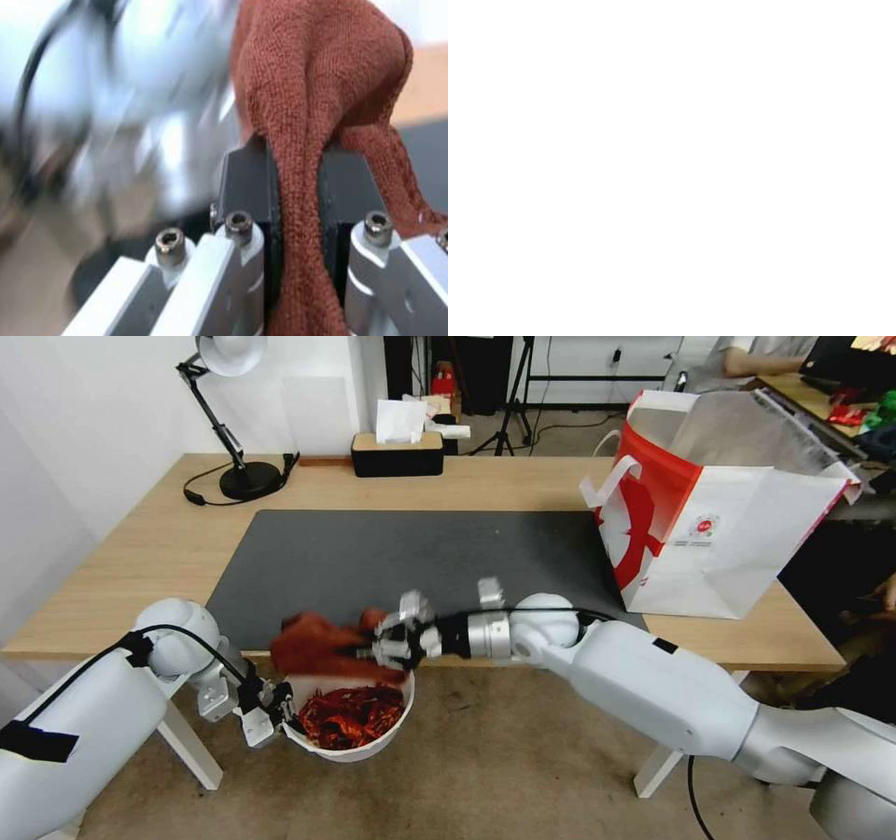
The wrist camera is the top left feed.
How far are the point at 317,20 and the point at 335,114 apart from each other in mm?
33

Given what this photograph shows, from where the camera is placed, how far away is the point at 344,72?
5.18 inches

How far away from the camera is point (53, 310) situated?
4.562 feet

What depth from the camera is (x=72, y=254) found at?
5.340 ft

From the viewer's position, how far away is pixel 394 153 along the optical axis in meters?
0.141

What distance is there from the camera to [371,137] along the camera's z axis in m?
0.139

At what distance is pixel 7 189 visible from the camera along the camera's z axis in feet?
5.716

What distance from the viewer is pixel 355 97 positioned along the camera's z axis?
134 millimetres

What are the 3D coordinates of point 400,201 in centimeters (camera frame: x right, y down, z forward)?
(7.0, 1.0, 13.3)

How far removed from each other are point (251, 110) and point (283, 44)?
0.076 feet

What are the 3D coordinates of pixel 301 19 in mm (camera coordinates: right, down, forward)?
(31, -44, 134)

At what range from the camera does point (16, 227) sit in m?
1.799

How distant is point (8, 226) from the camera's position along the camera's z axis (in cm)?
174.7

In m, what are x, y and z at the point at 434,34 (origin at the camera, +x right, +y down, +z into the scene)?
(0.677, -0.322, 1.041)
